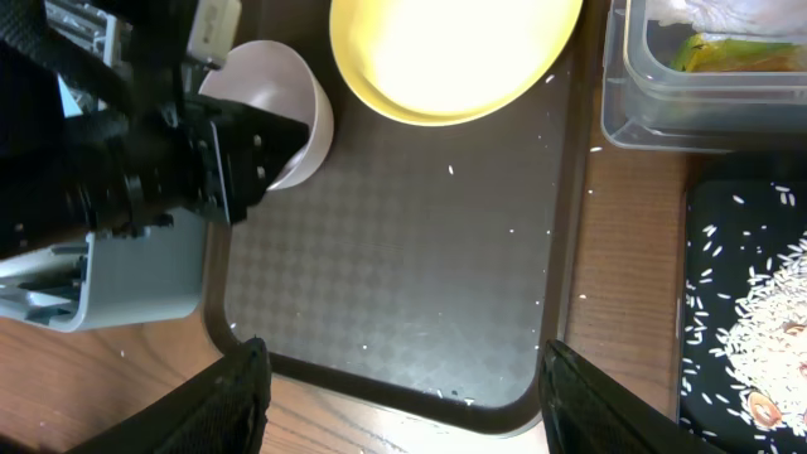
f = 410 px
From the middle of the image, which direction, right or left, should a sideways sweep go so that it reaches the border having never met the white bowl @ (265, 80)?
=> right
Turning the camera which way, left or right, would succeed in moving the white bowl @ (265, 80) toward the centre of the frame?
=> left
